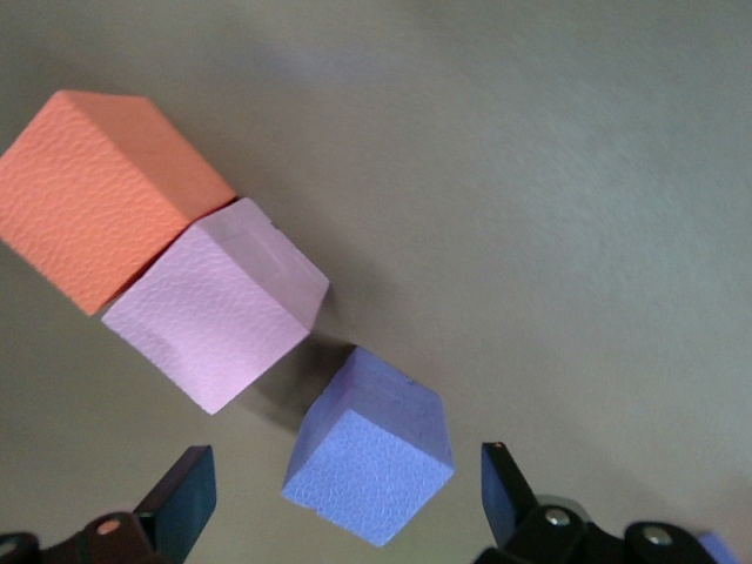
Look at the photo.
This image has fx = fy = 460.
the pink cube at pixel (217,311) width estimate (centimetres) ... 8
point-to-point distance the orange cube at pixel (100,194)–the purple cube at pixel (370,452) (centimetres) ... 15
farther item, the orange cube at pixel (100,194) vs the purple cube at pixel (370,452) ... purple cube
